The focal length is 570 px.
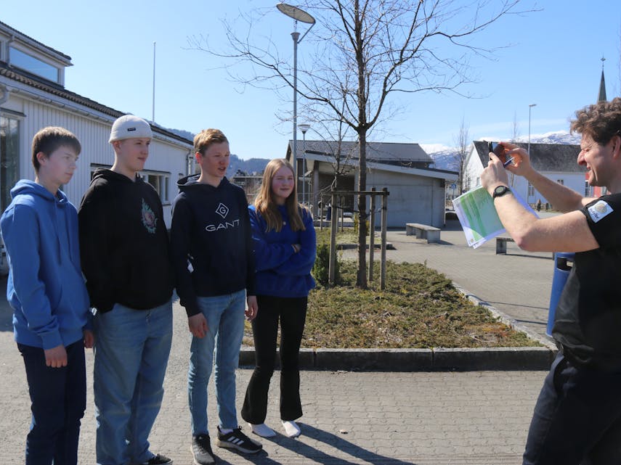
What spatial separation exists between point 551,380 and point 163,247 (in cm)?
217

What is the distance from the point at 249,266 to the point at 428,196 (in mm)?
28684

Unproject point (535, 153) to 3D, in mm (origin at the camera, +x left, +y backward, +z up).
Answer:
(-26791, -67028, 9422)

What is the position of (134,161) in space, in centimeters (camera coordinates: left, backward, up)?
(100, -321, 40)

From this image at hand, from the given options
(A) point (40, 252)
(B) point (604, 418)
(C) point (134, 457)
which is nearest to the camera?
(B) point (604, 418)

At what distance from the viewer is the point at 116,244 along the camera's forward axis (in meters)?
3.10

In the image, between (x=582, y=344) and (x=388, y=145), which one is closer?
(x=582, y=344)

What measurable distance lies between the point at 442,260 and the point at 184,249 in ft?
41.5

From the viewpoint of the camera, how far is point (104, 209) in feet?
10.0

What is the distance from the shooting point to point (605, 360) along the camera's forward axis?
2.19m

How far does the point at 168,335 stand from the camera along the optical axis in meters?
3.43

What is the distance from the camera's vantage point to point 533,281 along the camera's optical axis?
11.4m

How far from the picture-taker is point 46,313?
273 cm

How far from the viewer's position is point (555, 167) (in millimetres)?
65639

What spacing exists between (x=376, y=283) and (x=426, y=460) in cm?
616

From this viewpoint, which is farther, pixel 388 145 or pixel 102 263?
pixel 388 145

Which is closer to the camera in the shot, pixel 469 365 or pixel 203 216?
pixel 203 216

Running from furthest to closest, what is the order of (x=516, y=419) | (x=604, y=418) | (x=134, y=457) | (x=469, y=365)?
(x=469, y=365) > (x=516, y=419) > (x=134, y=457) > (x=604, y=418)

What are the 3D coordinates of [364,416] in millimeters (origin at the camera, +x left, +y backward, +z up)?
(-415, -4364, -1420)

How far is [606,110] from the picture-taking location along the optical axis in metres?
2.21

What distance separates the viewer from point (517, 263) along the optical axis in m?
14.5

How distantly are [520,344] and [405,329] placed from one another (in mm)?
1232

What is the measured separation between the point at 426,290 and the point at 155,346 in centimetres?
619
